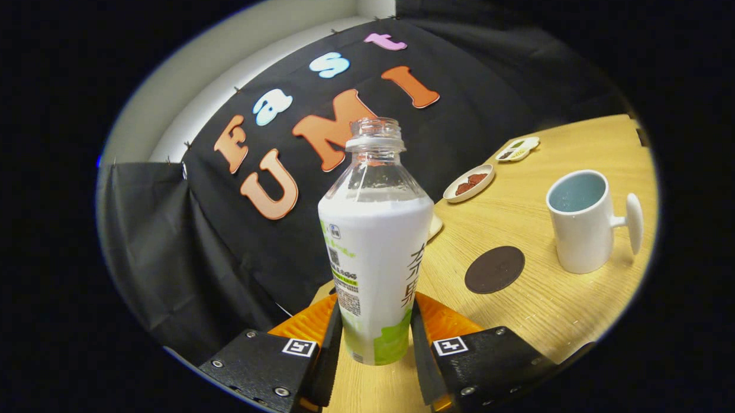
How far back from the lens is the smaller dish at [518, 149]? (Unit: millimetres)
503 mm
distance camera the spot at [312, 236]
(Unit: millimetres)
780 mm
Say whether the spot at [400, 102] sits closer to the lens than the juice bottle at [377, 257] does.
No
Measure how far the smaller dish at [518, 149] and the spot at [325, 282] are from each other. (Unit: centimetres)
100.1 cm
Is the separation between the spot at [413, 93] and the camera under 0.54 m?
No
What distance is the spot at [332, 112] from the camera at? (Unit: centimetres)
72.1 cm
